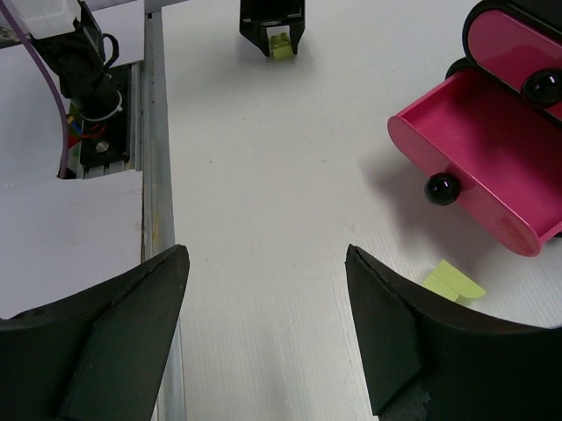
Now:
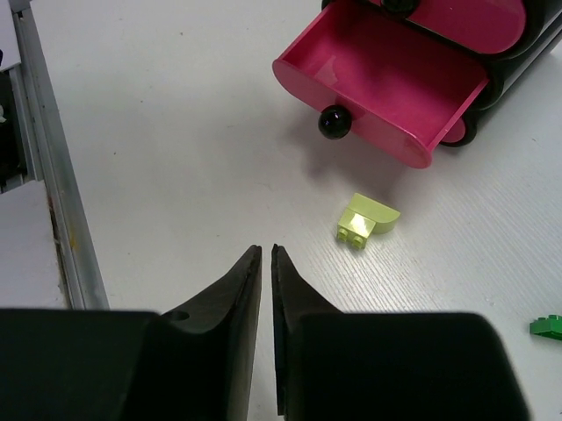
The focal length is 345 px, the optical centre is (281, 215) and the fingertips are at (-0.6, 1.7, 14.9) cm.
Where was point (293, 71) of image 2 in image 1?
[409, 130]
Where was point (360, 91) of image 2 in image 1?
[471, 163]
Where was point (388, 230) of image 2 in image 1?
[468, 304]
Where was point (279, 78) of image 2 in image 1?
[391, 133]
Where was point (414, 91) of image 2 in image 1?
[527, 175]
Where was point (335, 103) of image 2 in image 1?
[446, 171]
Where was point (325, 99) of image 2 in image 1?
[436, 164]
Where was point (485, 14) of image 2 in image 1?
out of view
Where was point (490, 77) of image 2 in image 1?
out of view
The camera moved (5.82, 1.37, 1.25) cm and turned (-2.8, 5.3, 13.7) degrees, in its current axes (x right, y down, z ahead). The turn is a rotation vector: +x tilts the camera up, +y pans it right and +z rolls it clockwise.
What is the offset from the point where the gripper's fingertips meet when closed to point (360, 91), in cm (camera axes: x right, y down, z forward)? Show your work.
In image 1: (471, 163)
Lens distortion: small
Without the rotation = (471, 163) rotated by (2.8, -5.3, -13.7) degrees = (415, 110)
Parallax in x = 415 − 360 = 55 px
Pixels from centre = 415 − 281 = 134 px
Depth = (focal length × move right − pixels from centre × move ahead) / parallax = (345 × 5.82 − 134 × 1.25) / 55 = (2007.9 − 167.5) / 55 = 1840.4 / 55 = 33.5 cm
Right of the camera = (x − centre x) × depth / focal length = (360 − 281) × 33.5 / 345 = 7.7 cm
Down from the camera = (y − centre y) × depth / focal length = (91 − 215) × 33.5 / 345 = -12.0 cm
From the fingertips = (right, down, depth) − fingertips = (7.7, -12.0, 33.5) − (-0.6, 1.7, 14.9) = (8.3, -13.7, 18.6) cm
Is that point where the fingertips would close? no
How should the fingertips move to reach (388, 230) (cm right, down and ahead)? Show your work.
In image 1: (468, 304)
Lens distortion: small
Without the rotation = (468, 304) rotated by (2.8, -5.3, -13.7) degrees = (440, 242)
Parallax in x = 440 − 388 = 52 px
Pixels from centre = 440 − 281 = 159 px
Depth = (focal length × move right − pixels from centre × move ahead) / parallax = (345 × 5.82 − 159 × 1.25) / 52 = (2007.9 − 198.75) / 52 = 1809.15 / 52 = 34.8 cm
Right of the camera = (x − centre x) × depth / focal length = (388 − 281) × 34.8 / 345 = 10.8 cm
Down from the camera = (y − centre y) × depth / focal length = (230 − 215) × 34.8 / 345 = 1.5 cm
From the fingertips = (right, down, depth) − fingertips = (10.8, 1.5, 34.8) − (-0.6, 1.7, 14.9) = (11.4, -0.2, 19.9) cm
Is that point where the fingertips would close? no
